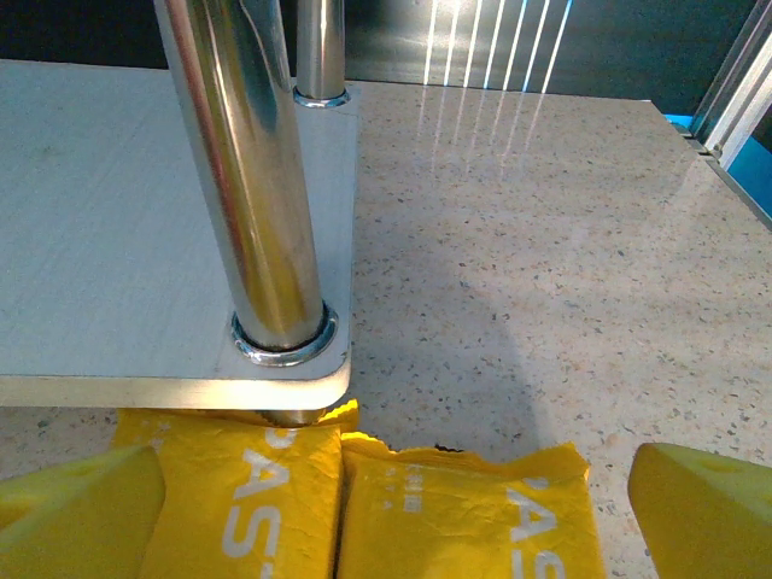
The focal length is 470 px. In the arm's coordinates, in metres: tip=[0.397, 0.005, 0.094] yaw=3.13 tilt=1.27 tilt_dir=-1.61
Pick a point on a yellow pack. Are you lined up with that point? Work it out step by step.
Yellow pack: at (432, 513)
Going straight down, the gripper lands at: (378, 561)
Gap right in the picture ≈ 0.017 m
Gap up in the picture ≈ 0.013 m
Picture right, in the arm's axes = (cos(yaw), sin(yaw)) = (cos(3.13), sin(3.13)) = (-1.000, 0.012)
Picture up, in the arm's axes = (-sin(yaw), cos(yaw)) = (-0.012, -1.000)
Move = gap right * picture right + gap up * picture up = 0.017 * (-1.000, 0.012) + 0.013 * (-0.012, -1.000) = (-0.017, -0.013) m
Goal = tip + move = (0.397, 0.005) + (-0.017, -0.013) = (0.380, -0.008) m
Length of the move = sqrt((-0.017)^2 + (-0.013)^2) = 0.021 m
Lined up (within 0.02 m)? 0.021 >= 0.02, so no
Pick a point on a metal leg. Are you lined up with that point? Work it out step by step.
Metal leg: at (320, 89)
Going straight down, the gripper lands at: (378, 561)
Gap right in the picture ≈ -0.034 m
Gap up in the picture ≈ 0.206 m
Picture right, in the arm's axes = (cos(yaw), sin(yaw)) = (cos(3.13), sin(3.13)) = (-1.000, 0.012)
Picture up, in the arm's axes = (-sin(yaw), cos(yaw)) = (-0.012, -1.000)
Move = gap right * picture right + gap up * picture up = -0.034 * (-1.000, 0.012) + 0.206 * (-0.012, -1.000) = (0.032, -0.206) m
Goal = tip + move = (0.397, 0.005) + (0.032, -0.206) = (0.429, -0.201) m
Length of the move = sqrt(0.032^2 + (-0.206)^2) = 0.208 m
Lined up (within 0.02 m)? 0.208 >= 0.02, so no
